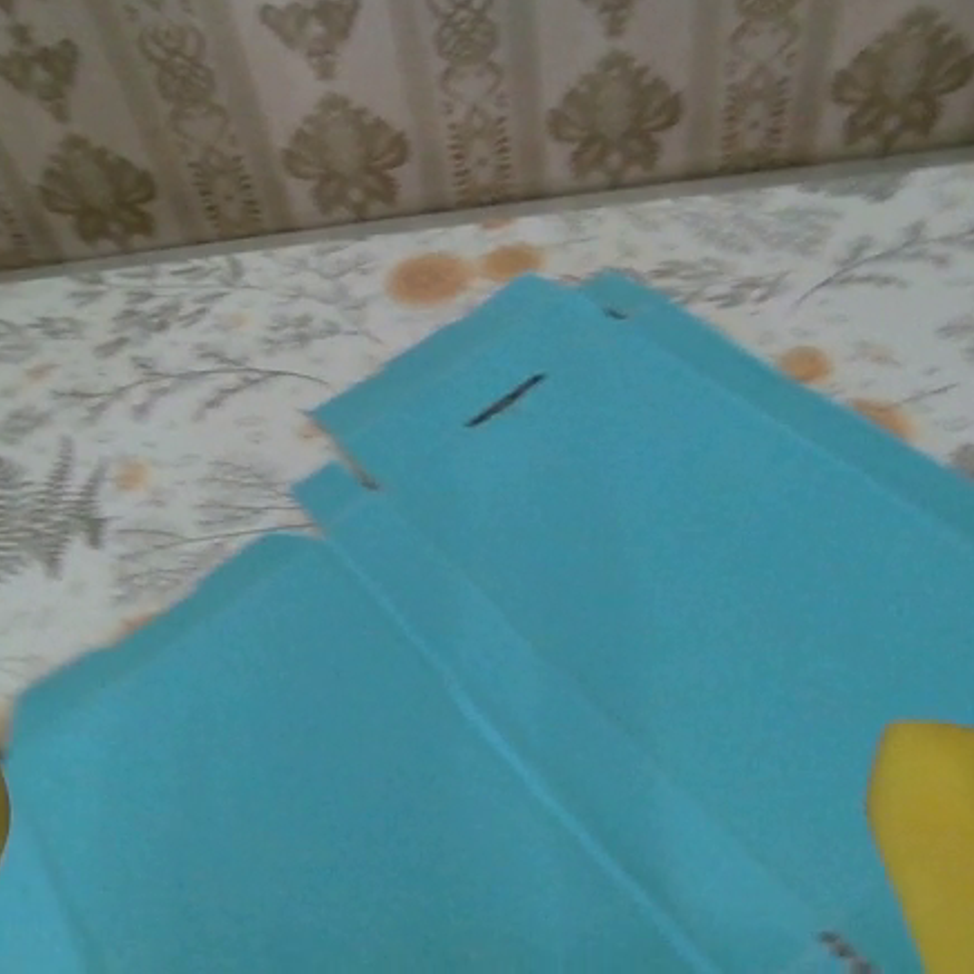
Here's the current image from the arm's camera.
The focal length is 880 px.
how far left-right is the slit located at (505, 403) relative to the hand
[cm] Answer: right 3.4
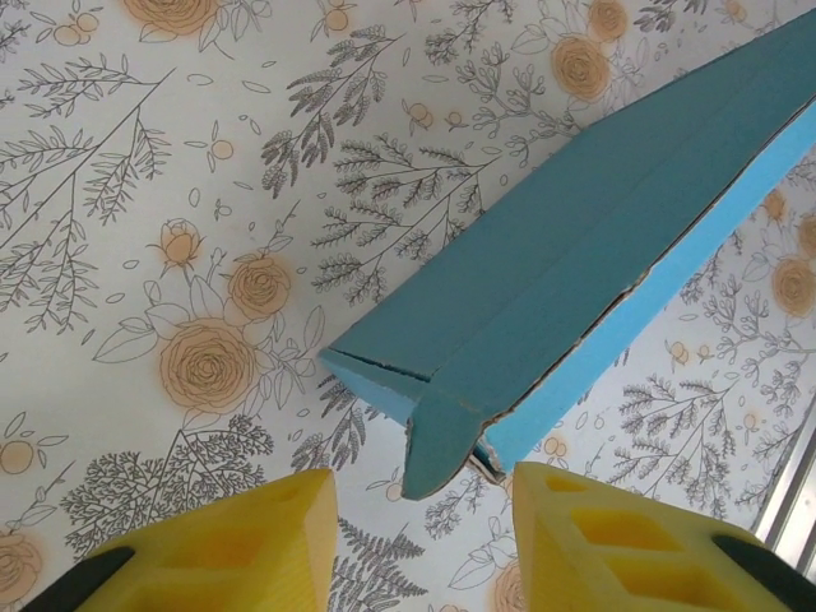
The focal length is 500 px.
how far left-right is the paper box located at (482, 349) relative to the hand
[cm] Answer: right 1.6
